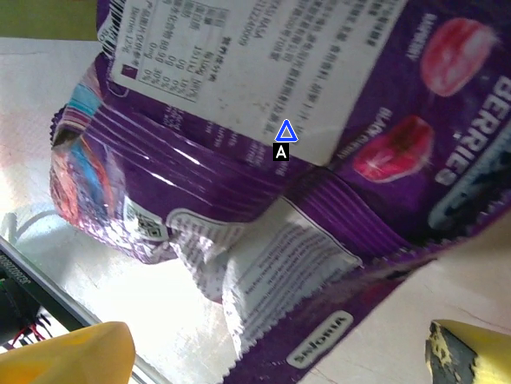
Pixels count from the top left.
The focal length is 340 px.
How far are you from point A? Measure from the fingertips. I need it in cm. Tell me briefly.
My estimate: 5.7 centimeters.

